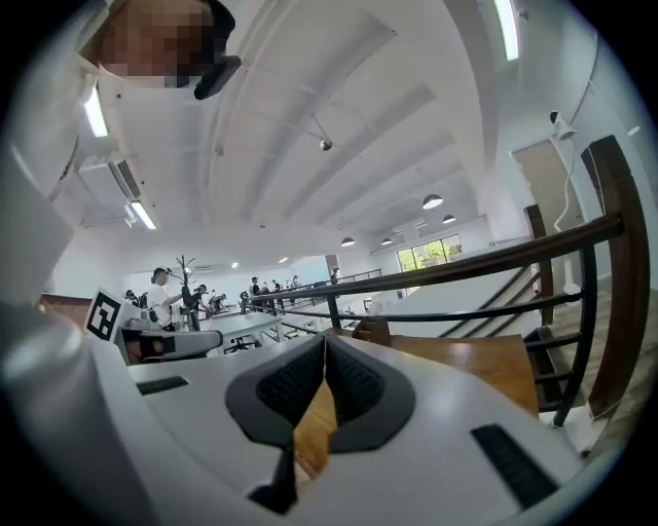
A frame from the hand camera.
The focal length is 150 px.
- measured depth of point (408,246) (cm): 574.1
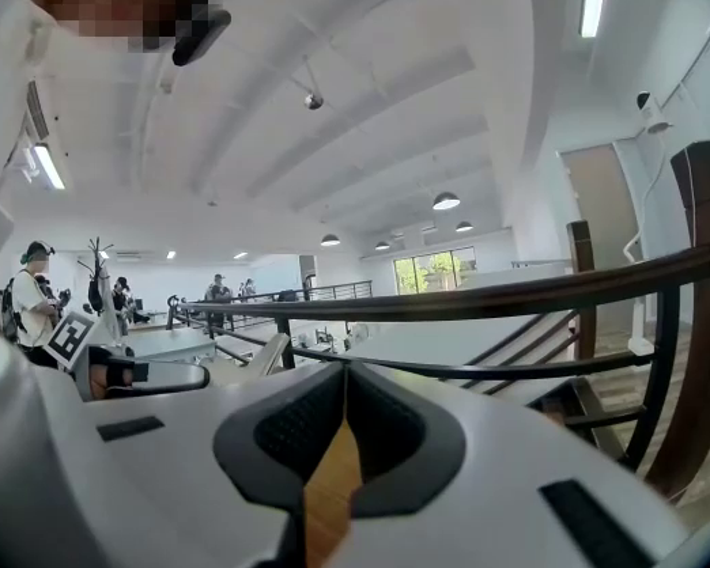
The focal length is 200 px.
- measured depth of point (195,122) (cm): 207.5
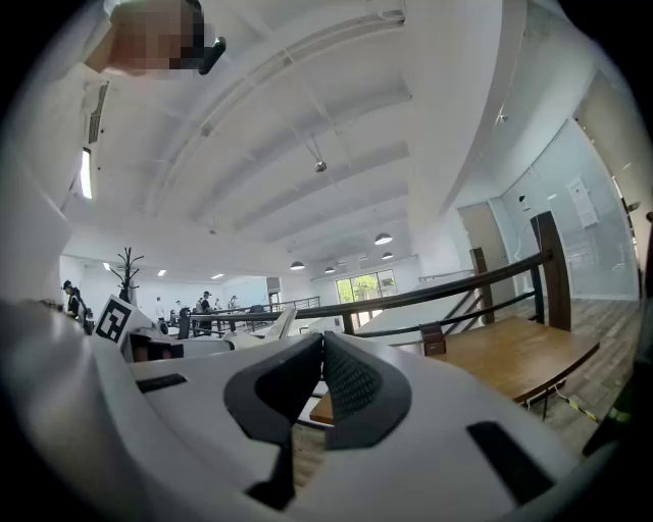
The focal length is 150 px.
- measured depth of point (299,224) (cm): 531.9
